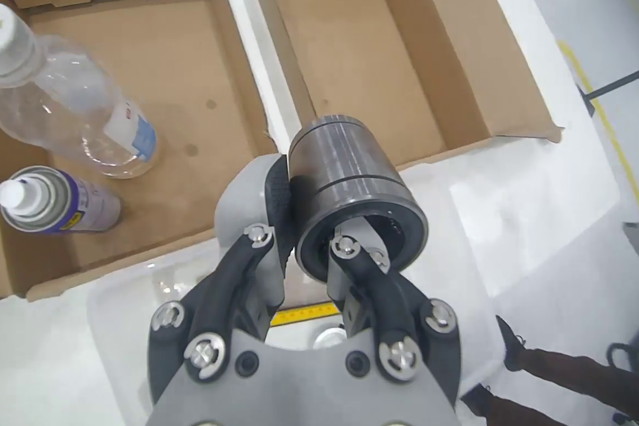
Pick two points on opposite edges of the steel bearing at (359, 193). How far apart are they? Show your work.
Real size ≈ 5.0 cm
Endpoints: (290, 204), (406, 186)
Size in the image = √((406 − 290)² + (204 − 186)²) = 117 px
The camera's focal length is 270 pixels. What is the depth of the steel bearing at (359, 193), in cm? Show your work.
Depth = focal length × real size ÷ size in the image = 270 × 5.0 ÷ 117 = 11.5 cm
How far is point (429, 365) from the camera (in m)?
0.062
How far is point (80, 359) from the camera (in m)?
0.223
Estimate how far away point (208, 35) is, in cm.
31.3
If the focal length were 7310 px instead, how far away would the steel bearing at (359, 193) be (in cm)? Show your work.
Depth = focal length × real size ÷ size in the image = 7310 × 5.0 ÷ 117 = 312.4 cm
